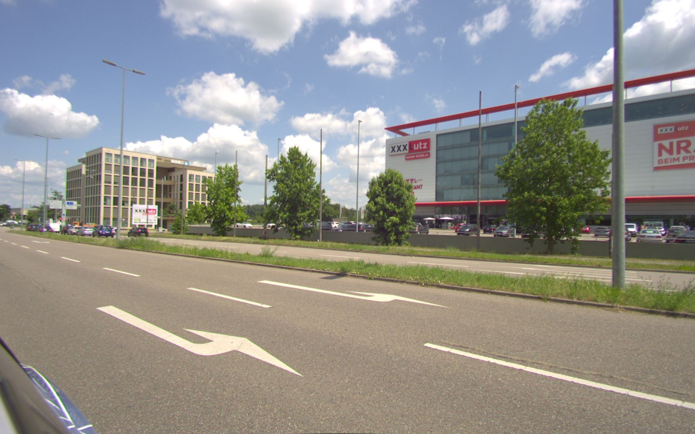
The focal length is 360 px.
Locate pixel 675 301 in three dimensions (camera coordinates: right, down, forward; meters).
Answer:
(5.20, 1.30, 5.64)

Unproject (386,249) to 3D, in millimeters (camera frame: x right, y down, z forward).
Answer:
(3209, 2334, 25926)

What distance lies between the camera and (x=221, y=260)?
13.8 m

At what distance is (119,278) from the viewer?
9.83 m

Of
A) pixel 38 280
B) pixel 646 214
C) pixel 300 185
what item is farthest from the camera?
pixel 646 214

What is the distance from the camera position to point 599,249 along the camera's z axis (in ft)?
87.3

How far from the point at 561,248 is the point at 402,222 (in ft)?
40.9

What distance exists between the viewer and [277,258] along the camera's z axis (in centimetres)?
1395

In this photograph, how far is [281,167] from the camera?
4118cm

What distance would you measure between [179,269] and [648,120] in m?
83.2

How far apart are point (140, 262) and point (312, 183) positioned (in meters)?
27.2

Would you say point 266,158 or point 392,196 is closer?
point 392,196

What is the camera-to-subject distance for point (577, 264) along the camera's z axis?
17.6 metres

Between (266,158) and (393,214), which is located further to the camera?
(266,158)

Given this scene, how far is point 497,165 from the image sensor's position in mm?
24004

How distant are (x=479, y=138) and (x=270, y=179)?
23.8 metres

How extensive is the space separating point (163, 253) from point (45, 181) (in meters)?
40.1

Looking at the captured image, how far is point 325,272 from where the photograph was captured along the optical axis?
10.3m

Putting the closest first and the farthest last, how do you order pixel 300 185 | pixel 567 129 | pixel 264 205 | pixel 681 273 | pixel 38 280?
1. pixel 38 280
2. pixel 681 273
3. pixel 567 129
4. pixel 300 185
5. pixel 264 205

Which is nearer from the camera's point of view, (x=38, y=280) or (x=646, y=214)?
(x=38, y=280)

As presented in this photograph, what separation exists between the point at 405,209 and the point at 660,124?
63.2 meters

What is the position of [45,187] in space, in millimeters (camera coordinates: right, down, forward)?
(-37162, -3491, 45223)

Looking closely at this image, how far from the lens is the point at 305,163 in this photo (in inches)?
1621
